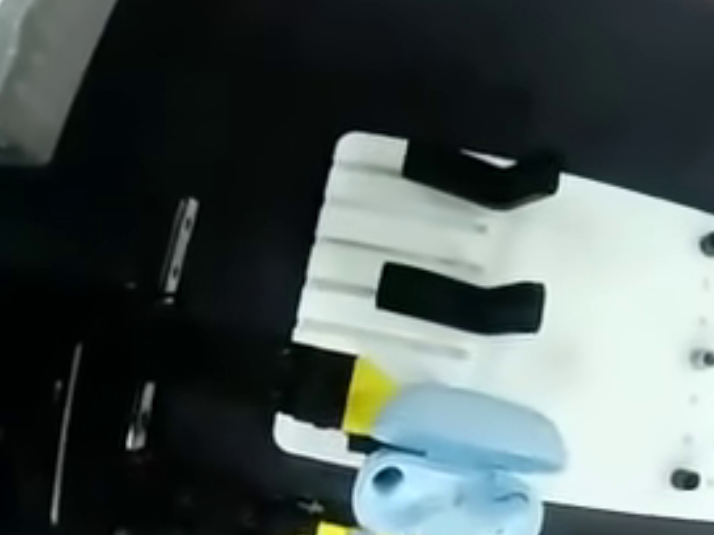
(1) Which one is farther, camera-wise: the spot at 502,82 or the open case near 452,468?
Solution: the spot at 502,82
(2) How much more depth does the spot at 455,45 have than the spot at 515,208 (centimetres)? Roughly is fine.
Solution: 4cm
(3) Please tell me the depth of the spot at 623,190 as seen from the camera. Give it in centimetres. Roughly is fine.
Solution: 26cm
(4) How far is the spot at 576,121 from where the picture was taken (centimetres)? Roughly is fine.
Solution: 27cm
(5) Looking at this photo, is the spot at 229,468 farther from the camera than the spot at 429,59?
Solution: no
